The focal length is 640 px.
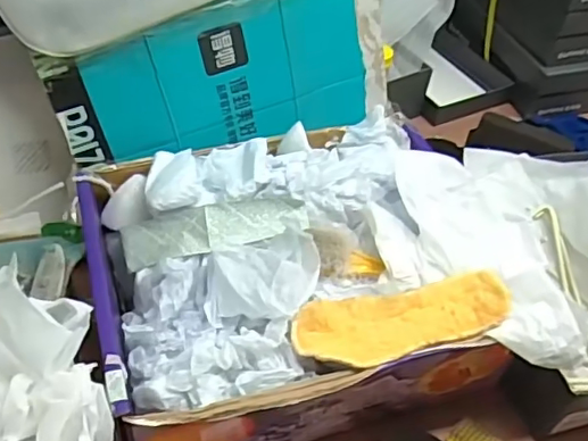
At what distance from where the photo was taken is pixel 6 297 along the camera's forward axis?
0.509 m

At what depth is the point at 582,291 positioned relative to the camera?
77.6 cm

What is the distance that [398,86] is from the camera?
3.359 feet

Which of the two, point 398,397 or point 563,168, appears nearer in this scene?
point 398,397

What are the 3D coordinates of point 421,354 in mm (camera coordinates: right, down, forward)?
(112, 118, 570)

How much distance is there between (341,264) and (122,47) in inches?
12.01

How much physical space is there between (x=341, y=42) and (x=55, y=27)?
30.3 cm

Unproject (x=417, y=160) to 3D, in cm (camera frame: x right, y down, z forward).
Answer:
(12.8, -6.2, 66.5)

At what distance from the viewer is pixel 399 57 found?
1015 millimetres

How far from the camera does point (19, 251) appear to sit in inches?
26.21

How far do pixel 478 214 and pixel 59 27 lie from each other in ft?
1.435

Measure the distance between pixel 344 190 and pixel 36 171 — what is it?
360 millimetres

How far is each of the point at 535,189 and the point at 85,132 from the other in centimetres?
55.0

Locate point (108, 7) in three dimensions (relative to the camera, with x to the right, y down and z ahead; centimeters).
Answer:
(-17.2, -19.8, 58.6)

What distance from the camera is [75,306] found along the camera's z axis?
1.803 ft

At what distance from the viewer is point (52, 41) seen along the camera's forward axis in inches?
23.17

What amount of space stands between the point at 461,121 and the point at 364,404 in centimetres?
57.1

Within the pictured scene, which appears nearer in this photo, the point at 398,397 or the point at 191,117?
the point at 398,397

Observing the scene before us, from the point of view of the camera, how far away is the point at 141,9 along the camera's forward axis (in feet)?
1.971

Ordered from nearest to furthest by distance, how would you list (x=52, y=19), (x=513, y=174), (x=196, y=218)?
(x=52, y=19), (x=196, y=218), (x=513, y=174)

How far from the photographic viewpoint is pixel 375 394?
60.2 cm

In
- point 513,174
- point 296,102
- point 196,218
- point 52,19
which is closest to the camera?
point 52,19
